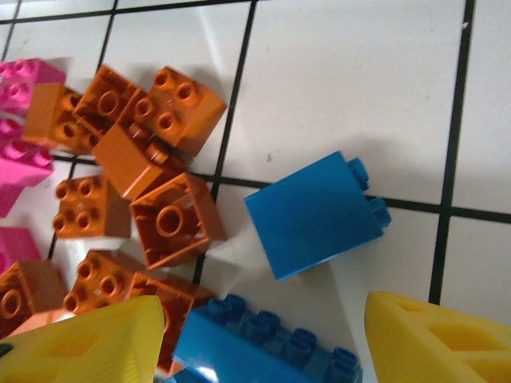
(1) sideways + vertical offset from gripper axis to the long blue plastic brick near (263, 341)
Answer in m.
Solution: 0.001 to the right, 0.024 down
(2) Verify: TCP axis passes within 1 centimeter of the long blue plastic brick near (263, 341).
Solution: no
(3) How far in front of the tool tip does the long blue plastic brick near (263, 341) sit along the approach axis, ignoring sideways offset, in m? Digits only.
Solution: 0.008
